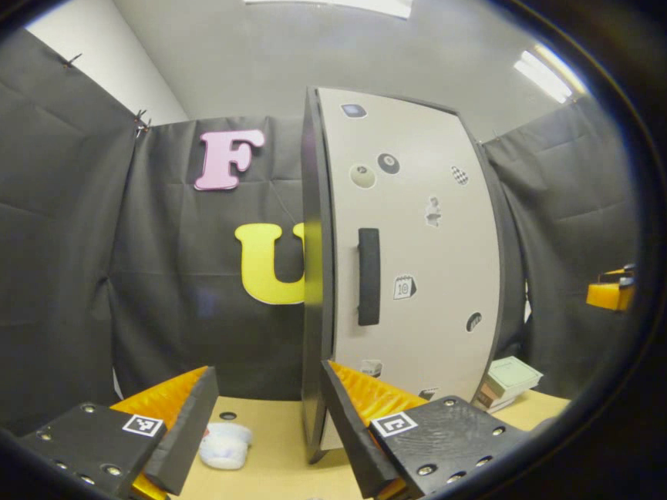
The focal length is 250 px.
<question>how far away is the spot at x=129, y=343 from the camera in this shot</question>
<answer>0.660 m</answer>
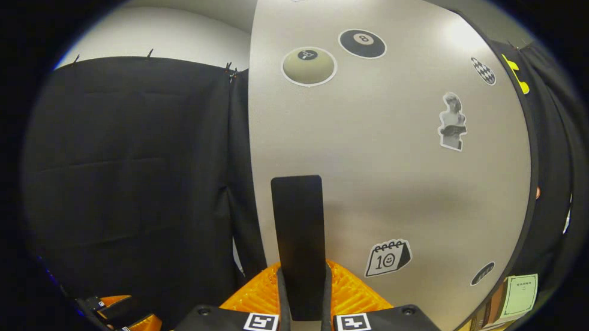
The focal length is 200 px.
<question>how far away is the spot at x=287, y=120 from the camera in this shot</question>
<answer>0.153 m</answer>
